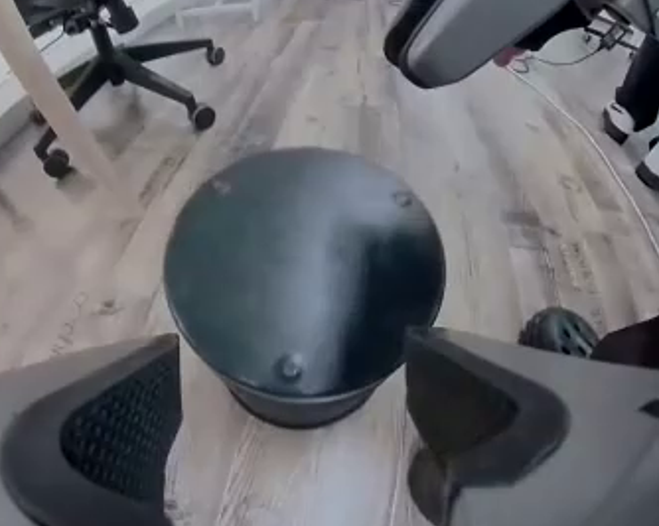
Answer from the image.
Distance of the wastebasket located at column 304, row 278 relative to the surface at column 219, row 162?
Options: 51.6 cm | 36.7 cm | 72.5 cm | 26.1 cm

51.6 cm

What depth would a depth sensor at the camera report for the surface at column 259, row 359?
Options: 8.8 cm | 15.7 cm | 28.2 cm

15.7 cm

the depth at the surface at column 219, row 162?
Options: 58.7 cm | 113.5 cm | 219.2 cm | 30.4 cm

58.7 cm

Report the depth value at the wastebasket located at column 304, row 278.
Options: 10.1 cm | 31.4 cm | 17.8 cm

17.8 cm

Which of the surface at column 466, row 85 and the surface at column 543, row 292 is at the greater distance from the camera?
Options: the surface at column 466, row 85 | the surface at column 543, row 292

the surface at column 466, row 85

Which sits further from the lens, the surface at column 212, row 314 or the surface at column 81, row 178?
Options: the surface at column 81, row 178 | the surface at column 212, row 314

the surface at column 81, row 178

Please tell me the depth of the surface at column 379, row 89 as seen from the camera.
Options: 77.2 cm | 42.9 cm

77.2 cm

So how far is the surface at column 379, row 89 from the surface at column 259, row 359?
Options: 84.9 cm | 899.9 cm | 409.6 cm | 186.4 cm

84.9 cm

